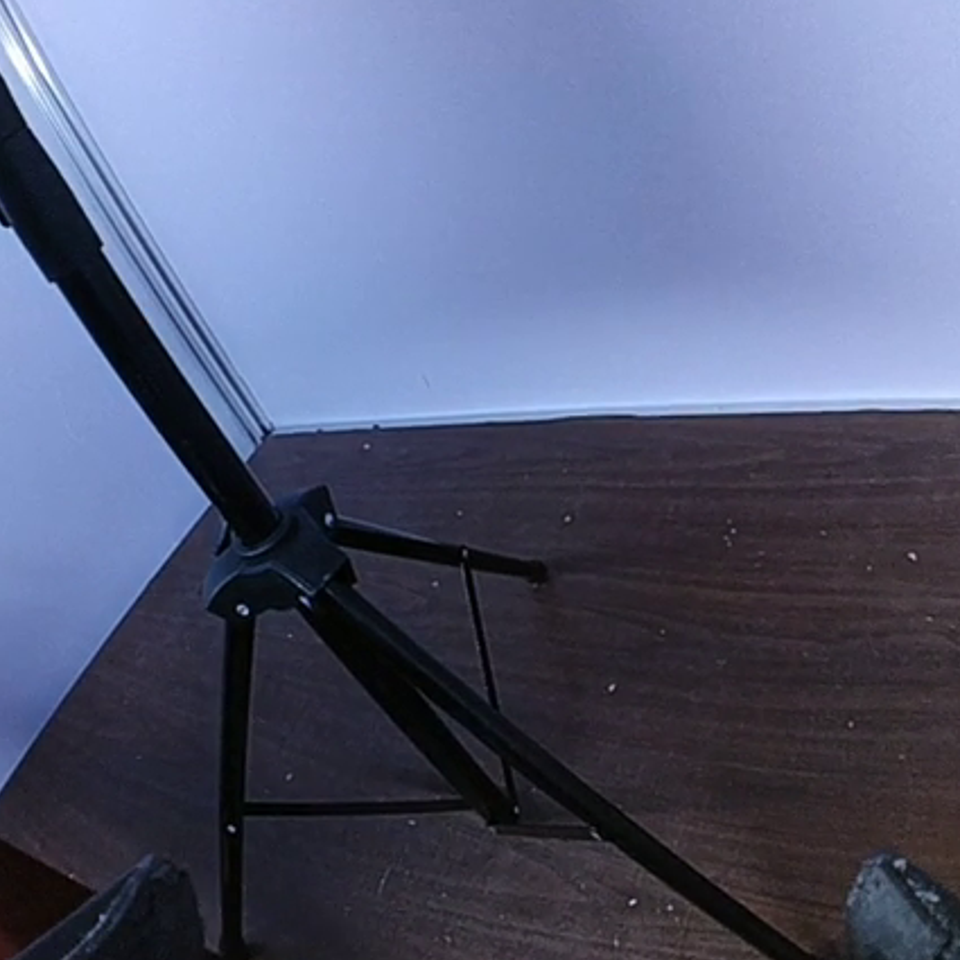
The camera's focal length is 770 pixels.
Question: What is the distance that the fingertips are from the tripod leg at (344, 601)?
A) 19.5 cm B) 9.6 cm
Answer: A

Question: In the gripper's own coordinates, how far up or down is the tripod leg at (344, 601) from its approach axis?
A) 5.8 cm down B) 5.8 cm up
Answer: A

